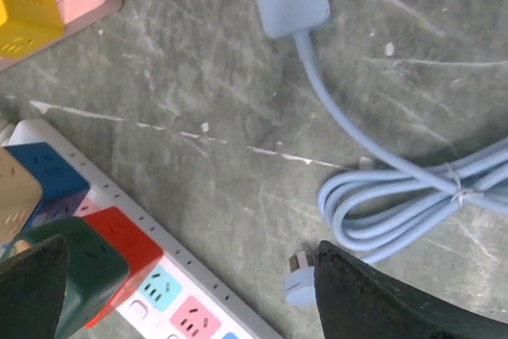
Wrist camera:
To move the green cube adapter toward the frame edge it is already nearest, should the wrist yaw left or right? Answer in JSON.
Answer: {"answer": "right"}
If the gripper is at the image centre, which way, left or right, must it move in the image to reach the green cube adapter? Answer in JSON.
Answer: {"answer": "left"}
